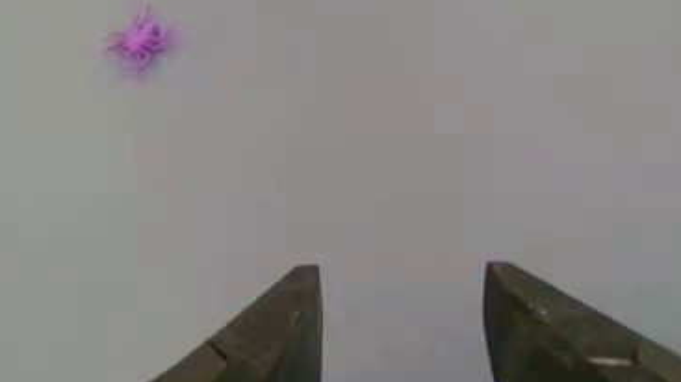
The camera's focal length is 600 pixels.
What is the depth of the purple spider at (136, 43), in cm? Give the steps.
True span ~ 2.3 cm
Endpoints: (121, 59), (158, 22)
Apparent span = sqrt((158 - 121)**2 + (59 - 22)**2) = 52 px
Distance from the camera = focal length * true span / apparent span = 600 * 2.3 / 52 = 26.5 cm
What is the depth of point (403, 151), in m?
0.23
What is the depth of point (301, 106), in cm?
24.5
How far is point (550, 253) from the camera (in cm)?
21.5
